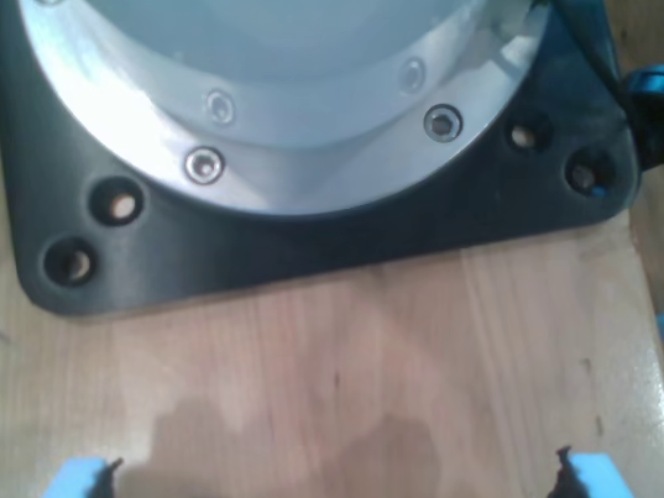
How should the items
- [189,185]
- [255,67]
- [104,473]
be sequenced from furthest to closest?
[189,185], [104,473], [255,67]

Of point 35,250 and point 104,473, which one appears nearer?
point 104,473

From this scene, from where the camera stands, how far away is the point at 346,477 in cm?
17.4

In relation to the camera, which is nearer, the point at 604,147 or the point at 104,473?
the point at 104,473

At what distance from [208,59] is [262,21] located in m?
0.02

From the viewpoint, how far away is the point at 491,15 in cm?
11.2

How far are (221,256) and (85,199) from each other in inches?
1.34

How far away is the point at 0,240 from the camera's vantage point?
0.596 feet

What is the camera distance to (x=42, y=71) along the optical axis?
0.18 metres

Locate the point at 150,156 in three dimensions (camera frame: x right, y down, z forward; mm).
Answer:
(-39, -20, 164)

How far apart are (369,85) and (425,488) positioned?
10.3cm

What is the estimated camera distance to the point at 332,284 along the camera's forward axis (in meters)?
0.18

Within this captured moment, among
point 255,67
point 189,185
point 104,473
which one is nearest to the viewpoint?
point 255,67

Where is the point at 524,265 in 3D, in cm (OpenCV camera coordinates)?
(4.6, 0.4, 18.0)

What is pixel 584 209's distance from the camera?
17.8 centimetres

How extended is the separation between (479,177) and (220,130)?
6.2 cm

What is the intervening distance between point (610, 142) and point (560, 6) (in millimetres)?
47

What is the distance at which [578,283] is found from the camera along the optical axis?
180mm

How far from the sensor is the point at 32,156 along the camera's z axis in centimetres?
17.9

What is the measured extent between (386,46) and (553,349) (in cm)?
10.4

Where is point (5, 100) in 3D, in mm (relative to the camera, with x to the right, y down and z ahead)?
(-76, -34, 181)

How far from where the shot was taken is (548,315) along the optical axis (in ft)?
0.59
